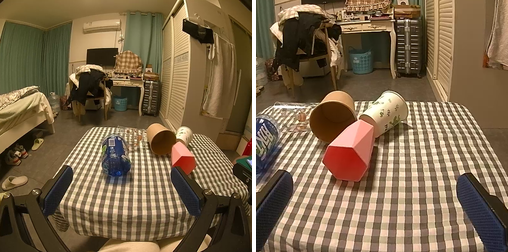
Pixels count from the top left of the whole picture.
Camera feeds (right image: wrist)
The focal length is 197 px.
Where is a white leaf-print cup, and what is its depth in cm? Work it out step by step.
Pixel: (385, 112)
Edge pixels: (374, 101), (395, 125)
Apparent span = √((395 - 374)² + (125 - 101)²) = 32 px
Physical span ≈ 6.1 cm
Depth = focal length · physical span / apparent span = 197 · 6.1 / 32 = 37.6 cm
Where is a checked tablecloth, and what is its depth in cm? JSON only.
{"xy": [392, 205], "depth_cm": 23.8}
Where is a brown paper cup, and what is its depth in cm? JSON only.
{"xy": [333, 117], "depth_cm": 38.4}
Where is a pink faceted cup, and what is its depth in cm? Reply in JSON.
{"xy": [350, 154], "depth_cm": 25.9}
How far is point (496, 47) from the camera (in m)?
0.977
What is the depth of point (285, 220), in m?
0.214
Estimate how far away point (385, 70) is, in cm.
260.9
